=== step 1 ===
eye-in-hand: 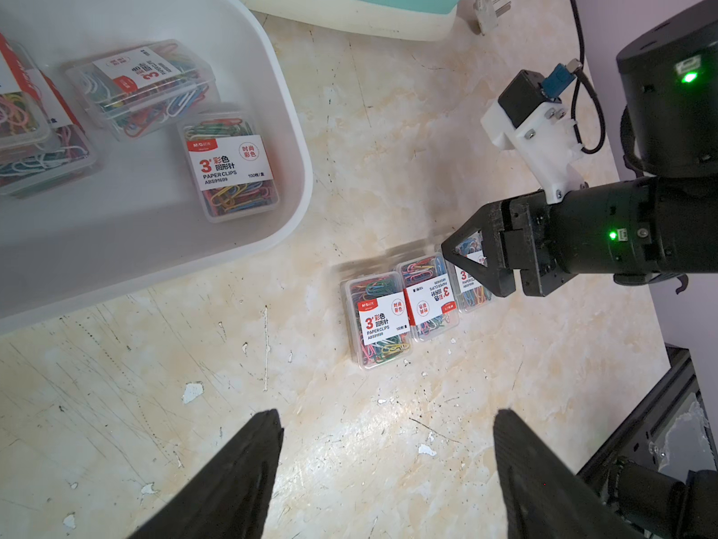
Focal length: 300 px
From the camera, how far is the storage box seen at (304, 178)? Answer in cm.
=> About 19.3 centimetres.
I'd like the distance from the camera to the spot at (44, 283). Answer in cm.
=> About 18.9 centimetres.
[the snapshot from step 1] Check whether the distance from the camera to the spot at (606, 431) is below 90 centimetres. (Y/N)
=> Y.
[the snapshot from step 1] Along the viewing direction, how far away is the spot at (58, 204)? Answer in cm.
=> About 19.5 centimetres.
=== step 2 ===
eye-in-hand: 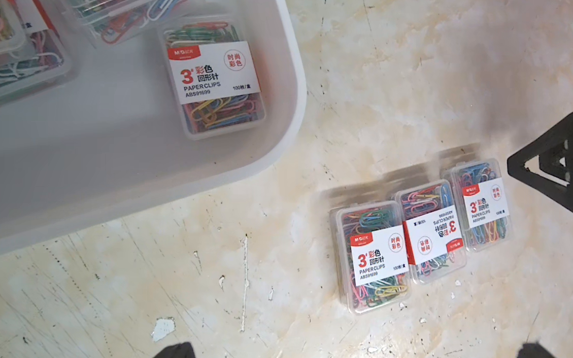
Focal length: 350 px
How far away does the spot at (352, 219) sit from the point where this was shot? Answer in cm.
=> About 24.3 centimetres.
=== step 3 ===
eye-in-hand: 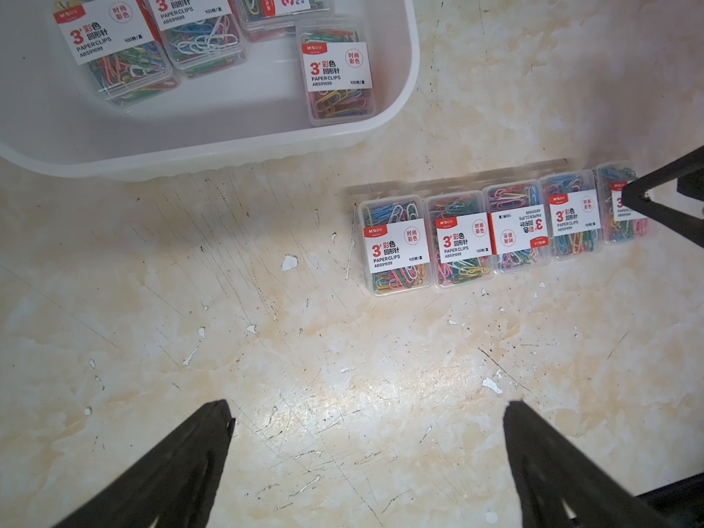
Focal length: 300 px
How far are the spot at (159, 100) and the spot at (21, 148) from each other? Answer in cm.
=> About 8.9 centimetres.
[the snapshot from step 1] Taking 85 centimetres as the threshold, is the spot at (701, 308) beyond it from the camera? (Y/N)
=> N.
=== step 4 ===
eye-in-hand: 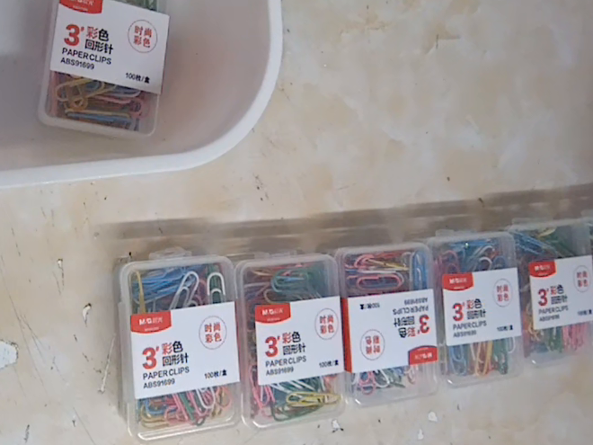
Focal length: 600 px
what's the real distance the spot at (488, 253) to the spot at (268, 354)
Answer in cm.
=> About 13.1 centimetres.
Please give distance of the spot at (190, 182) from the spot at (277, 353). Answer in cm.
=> About 8.0 centimetres.
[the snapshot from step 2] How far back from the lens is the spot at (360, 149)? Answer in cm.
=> About 27.3 centimetres.
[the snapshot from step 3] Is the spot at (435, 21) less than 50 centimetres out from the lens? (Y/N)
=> Y.
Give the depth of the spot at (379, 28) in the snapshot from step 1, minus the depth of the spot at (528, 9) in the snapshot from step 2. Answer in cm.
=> -5.6 centimetres.
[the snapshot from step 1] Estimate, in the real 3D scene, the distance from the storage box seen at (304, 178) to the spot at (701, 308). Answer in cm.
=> About 72.1 centimetres.
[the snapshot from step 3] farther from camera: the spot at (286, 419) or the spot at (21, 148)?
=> The spot at (286, 419).
